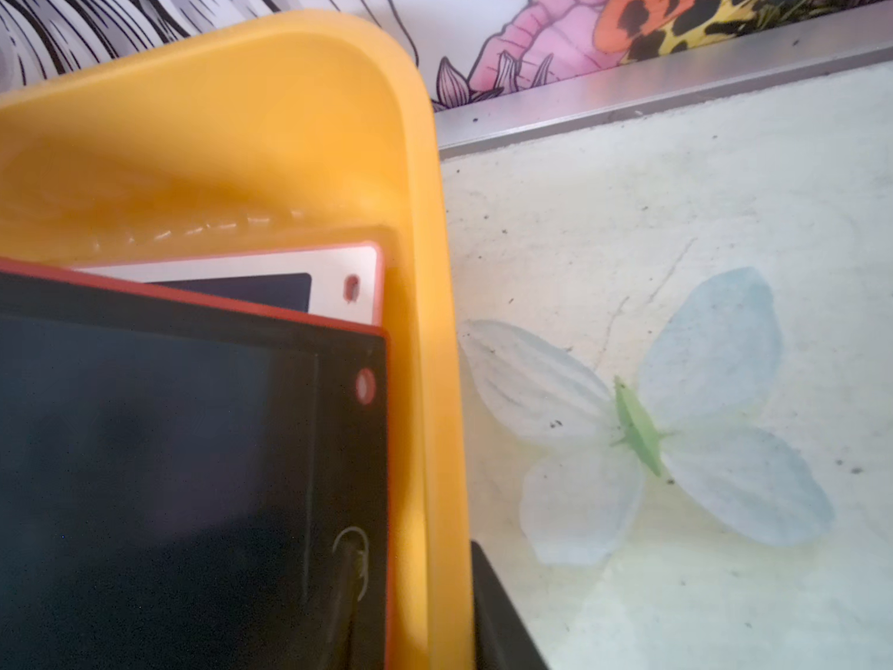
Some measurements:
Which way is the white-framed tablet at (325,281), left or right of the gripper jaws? Left!
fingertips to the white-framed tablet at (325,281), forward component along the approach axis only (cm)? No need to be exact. Close to 9 centimetres.
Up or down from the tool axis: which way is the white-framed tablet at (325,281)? It's up in the gripper's frame.
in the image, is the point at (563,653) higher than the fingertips No.
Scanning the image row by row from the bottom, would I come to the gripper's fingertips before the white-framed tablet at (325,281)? Yes.
